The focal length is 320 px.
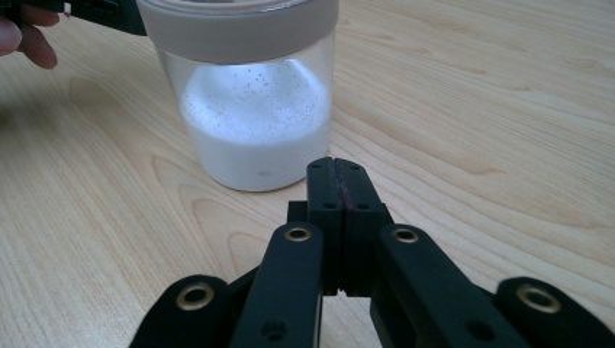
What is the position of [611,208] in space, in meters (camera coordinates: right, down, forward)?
(0.154, 0.017, 0.159)

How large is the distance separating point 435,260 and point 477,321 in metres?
0.02

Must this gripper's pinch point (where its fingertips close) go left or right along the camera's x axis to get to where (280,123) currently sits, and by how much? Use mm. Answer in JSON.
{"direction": "left", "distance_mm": 20}

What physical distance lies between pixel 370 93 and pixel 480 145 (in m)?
0.08

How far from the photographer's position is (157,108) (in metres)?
0.22

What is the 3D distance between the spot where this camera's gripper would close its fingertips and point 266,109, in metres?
0.04

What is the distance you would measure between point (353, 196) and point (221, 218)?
93 millimetres

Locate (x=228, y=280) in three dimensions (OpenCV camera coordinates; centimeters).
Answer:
(-3.4, 4.6, 13.5)

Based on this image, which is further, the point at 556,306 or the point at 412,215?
the point at 412,215

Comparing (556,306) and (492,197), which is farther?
(492,197)

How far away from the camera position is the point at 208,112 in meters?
0.12

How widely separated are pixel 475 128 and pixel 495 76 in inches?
2.82

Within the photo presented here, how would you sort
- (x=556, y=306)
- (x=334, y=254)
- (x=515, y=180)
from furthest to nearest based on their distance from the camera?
(x=515, y=180)
(x=334, y=254)
(x=556, y=306)

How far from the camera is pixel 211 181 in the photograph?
172mm

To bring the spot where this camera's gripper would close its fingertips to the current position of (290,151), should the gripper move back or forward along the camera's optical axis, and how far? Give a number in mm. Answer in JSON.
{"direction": "forward", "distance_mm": 34}

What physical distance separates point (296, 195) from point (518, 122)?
0.506 ft

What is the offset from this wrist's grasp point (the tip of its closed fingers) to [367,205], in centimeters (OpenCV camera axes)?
(0.6, 0.1, -3.3)

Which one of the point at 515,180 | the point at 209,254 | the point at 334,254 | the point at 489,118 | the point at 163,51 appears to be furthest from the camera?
the point at 489,118

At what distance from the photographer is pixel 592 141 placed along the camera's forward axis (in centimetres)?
19.1

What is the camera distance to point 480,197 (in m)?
0.16

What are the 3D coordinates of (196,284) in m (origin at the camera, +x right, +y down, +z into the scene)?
(-0.021, 0.021, 0.060)

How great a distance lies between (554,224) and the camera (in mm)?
153

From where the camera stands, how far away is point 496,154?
7.27 inches

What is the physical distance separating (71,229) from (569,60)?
0.36 m

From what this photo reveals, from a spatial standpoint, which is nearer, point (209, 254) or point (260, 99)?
point (260, 99)

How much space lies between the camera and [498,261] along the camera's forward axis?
0.14 metres

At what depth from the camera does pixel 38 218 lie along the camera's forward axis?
0.16m
